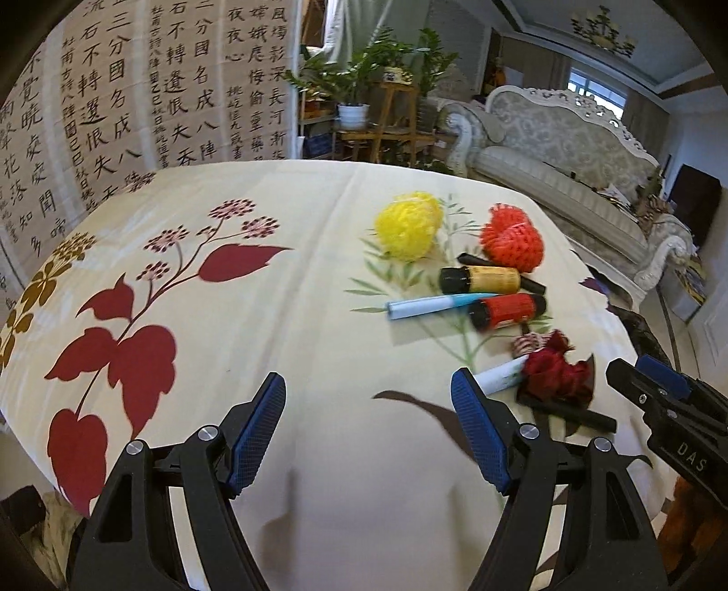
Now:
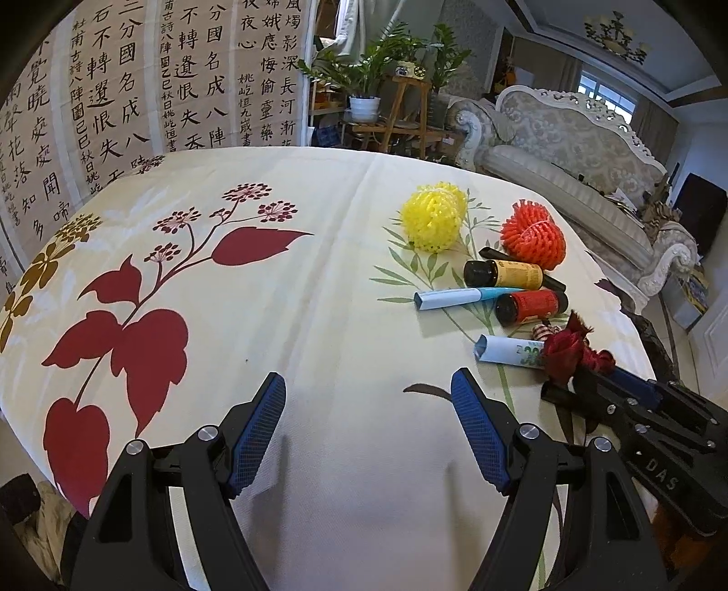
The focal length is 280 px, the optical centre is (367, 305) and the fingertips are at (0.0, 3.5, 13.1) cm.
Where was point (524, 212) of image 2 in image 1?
[500, 216]
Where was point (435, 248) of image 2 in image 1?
[410, 257]
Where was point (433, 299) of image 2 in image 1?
[403, 308]
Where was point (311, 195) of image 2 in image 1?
[292, 209]
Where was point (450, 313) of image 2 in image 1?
[421, 321]
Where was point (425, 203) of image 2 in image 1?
[397, 214]
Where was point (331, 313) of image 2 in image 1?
[305, 326]
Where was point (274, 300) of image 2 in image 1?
[253, 314]
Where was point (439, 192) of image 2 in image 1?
[412, 202]
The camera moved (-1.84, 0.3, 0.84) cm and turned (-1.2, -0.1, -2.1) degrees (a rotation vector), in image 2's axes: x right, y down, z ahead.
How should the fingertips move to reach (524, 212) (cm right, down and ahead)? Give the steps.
In image 1: (500, 216)
Lens distortion: too large to triangulate
Estimated depth ~ 22.2 cm
Right of the camera ~ 14.7 cm
Down from the camera ~ -8.7 cm
From the fingertips = (right, down, depth) - fingertips = (14.7, -8.7, 22.2) - (0.0, 3.5, 13.1) = (14.7, -12.2, 9.1) cm
Between the fingers? no
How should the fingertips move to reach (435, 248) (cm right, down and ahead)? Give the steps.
In image 1: (410, 257)
Lens distortion: too large to triangulate
Estimated depth ~ 23.0 cm
Right of the camera ~ 5.8 cm
Down from the camera ~ -4.9 cm
From the fingertips = (right, down, depth) - fingertips = (5.8, -4.9, 23.0) - (0.0, 3.5, 13.1) = (5.8, -8.4, 9.9) cm
Between the fingers? no
